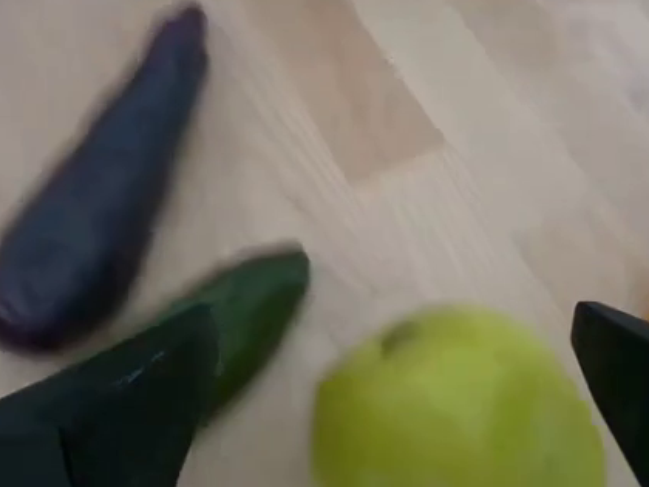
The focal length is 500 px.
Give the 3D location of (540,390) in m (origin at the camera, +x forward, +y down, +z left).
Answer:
(0.116, 0.035, -0.051)

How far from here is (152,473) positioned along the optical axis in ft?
0.264

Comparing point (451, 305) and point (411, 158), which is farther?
point (411, 158)

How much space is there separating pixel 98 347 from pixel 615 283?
0.192m

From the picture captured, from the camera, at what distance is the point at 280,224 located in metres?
0.196

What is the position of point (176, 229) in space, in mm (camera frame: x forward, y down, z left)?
(195, -5, 57)

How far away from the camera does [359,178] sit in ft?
0.674

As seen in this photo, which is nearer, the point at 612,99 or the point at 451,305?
the point at 451,305

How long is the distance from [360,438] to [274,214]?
0.338 ft

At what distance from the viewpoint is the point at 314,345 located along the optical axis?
0.179m

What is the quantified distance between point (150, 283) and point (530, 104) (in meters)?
0.180

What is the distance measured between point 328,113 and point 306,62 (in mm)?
30

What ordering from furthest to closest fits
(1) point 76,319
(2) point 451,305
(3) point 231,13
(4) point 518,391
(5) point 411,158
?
(3) point 231,13 > (5) point 411,158 > (2) point 451,305 > (1) point 76,319 > (4) point 518,391

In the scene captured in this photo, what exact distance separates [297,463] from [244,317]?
5.0 centimetres

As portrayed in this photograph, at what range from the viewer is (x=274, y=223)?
0.197 metres

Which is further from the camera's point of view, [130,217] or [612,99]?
[612,99]

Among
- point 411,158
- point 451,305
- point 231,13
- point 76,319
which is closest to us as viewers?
point 76,319

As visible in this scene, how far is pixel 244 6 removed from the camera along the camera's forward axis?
241mm

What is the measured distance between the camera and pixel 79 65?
8.85 inches

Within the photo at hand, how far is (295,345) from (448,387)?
0.076m

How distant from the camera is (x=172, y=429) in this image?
0.282 feet

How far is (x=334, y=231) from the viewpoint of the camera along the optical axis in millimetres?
196

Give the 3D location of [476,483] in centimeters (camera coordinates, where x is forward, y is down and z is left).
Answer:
(10.6, 5.1, -3.3)
